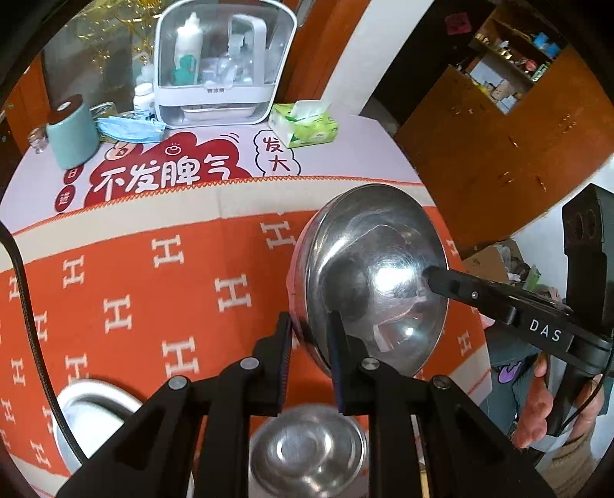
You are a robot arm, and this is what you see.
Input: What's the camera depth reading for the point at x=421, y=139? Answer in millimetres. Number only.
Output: 1749
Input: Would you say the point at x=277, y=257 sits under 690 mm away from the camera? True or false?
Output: True.
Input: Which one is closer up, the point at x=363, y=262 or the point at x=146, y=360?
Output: point at x=363, y=262
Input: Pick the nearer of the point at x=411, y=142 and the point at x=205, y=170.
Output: point at x=205, y=170
